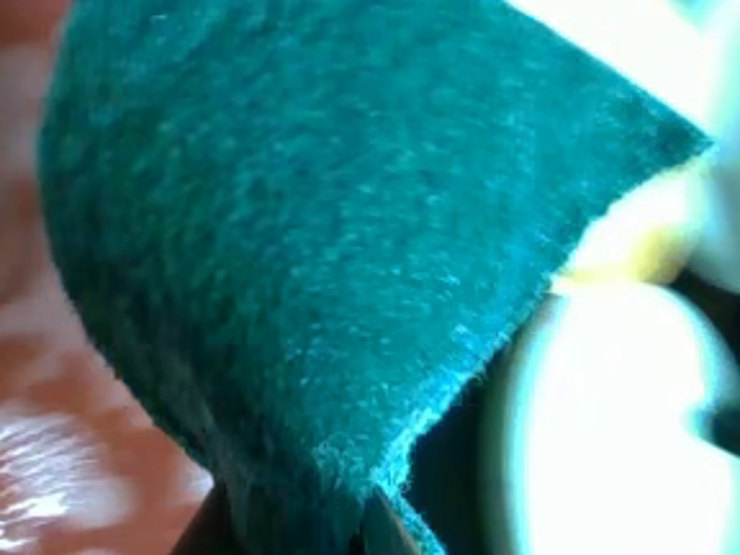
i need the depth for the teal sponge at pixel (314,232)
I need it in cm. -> About 8.2 centimetres
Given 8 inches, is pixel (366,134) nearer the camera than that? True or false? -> True
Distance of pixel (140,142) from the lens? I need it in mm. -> About 83 millimetres
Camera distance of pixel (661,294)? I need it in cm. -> About 43.1 centimetres
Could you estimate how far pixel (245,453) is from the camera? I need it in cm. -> About 8.0 centimetres
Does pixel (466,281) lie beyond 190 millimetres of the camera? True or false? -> False
